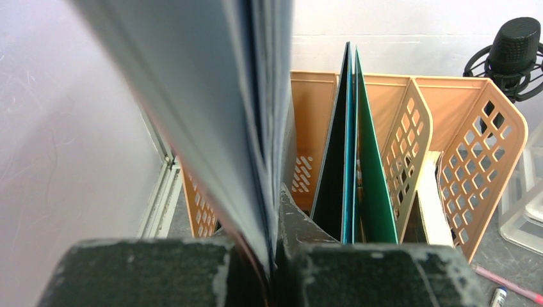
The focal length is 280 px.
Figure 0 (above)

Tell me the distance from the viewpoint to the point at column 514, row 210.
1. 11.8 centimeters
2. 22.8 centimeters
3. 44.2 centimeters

3

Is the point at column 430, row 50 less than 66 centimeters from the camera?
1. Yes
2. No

1

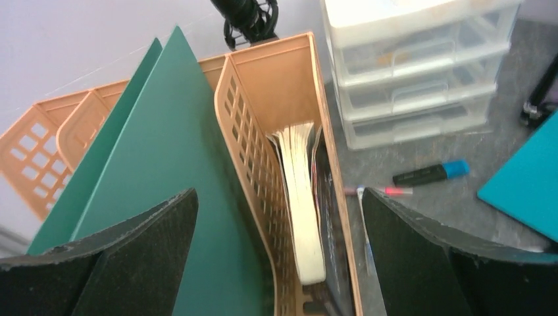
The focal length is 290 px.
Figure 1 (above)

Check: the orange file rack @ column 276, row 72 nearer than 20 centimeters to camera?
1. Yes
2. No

2

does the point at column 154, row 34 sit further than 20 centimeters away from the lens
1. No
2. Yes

2

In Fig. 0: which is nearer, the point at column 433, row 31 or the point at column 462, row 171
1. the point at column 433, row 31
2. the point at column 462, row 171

2

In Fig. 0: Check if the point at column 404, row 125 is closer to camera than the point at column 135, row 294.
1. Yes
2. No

2

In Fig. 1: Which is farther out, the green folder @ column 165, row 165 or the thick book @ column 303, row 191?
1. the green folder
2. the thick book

2

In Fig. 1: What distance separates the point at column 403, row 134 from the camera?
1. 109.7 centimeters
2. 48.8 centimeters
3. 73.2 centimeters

2

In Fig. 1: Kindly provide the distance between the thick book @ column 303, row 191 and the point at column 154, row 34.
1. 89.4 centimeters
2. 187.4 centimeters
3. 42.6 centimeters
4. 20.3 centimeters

3

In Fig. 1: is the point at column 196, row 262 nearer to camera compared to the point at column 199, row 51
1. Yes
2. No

1

